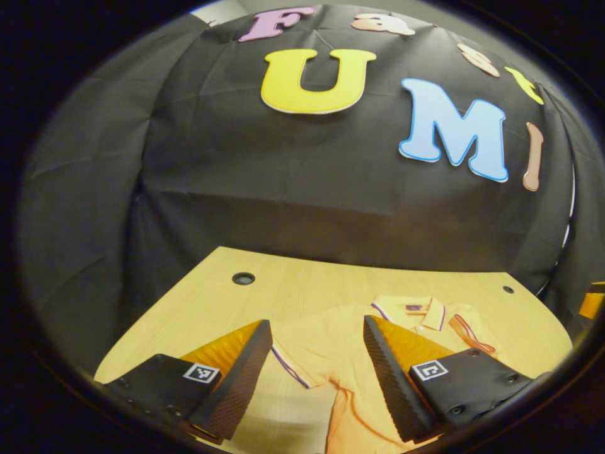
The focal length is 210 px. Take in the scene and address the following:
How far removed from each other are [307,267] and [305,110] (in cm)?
52.3

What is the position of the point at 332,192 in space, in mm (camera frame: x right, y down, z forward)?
(82, -109, 549)

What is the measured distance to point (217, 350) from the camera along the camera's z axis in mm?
89

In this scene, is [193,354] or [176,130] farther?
[176,130]

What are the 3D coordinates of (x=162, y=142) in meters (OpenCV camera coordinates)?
(-0.569, -0.385, 0.594)

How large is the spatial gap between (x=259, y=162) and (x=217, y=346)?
56.6 cm

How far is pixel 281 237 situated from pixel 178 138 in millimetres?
586

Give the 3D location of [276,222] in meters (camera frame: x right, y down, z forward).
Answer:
(-0.079, -0.014, 0.604)

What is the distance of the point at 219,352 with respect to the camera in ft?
0.285

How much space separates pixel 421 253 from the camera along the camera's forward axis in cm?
56.0

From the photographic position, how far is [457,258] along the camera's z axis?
21.57 inches

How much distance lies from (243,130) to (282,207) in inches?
12.19

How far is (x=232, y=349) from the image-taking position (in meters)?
0.094

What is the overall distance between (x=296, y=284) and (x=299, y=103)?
0.583 metres

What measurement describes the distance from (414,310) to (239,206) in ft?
1.922

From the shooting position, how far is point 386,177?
0.515 m

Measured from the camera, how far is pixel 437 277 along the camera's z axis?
52.6 cm

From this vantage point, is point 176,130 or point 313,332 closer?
point 313,332

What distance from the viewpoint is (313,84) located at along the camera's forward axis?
0.482 metres

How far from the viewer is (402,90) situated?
446 millimetres

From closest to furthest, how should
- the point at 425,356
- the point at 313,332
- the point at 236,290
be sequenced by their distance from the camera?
the point at 425,356 → the point at 313,332 → the point at 236,290

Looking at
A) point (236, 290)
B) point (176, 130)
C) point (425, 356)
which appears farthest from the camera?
point (176, 130)

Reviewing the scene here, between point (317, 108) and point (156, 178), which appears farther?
point (156, 178)
